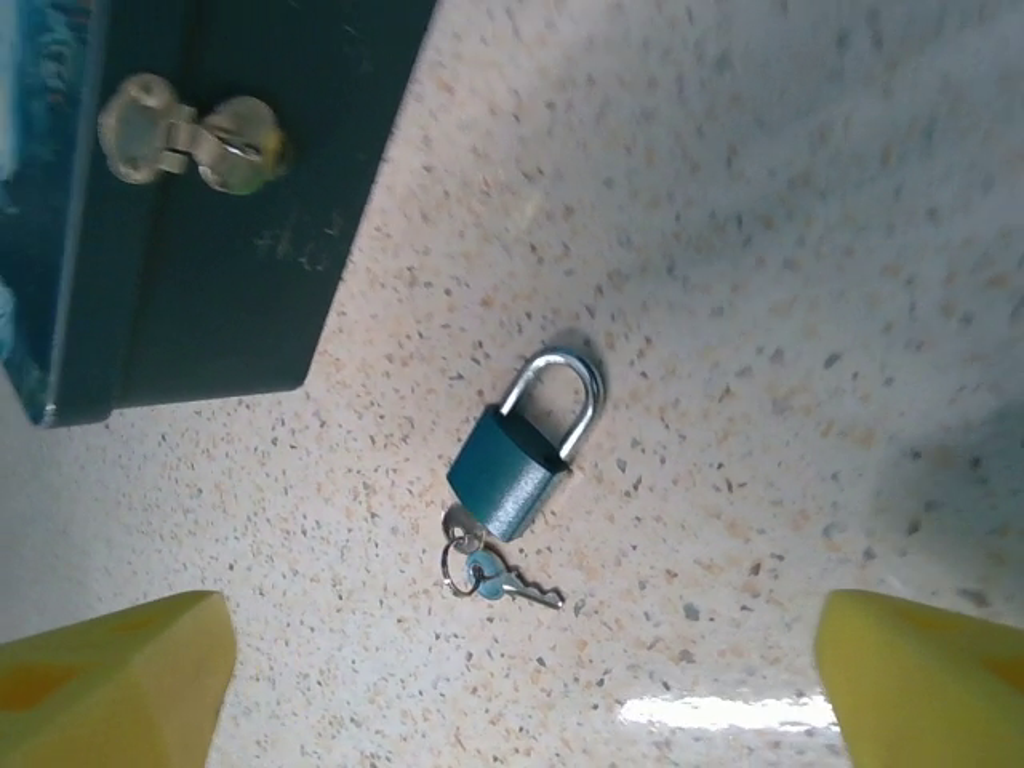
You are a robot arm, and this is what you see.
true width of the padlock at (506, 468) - 2.5 centimeters
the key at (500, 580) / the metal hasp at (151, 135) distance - 13.0 centimeters
